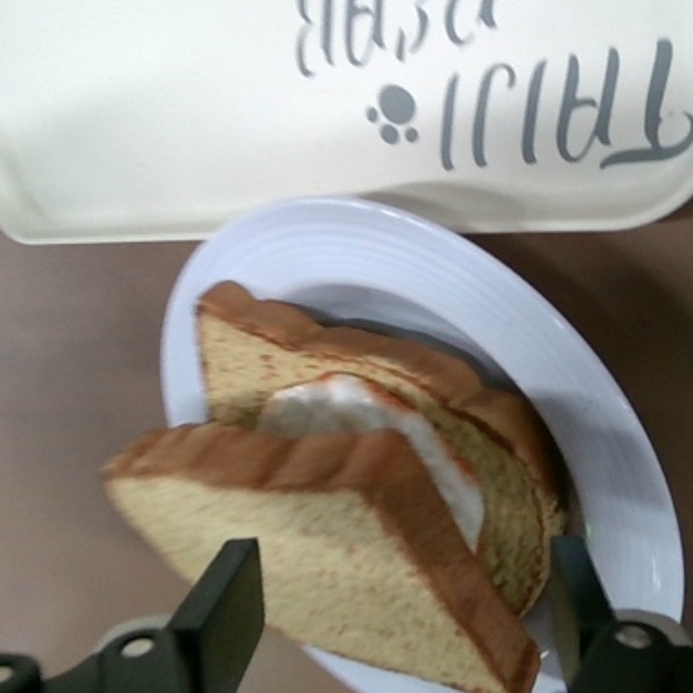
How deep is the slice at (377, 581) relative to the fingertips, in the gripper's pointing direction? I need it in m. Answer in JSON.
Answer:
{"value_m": 0.030}
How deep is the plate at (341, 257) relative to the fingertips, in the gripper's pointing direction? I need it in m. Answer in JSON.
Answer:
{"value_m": 0.070}
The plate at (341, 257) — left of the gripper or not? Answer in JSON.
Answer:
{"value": true}
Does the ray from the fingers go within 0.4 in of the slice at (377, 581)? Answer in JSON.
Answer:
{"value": false}
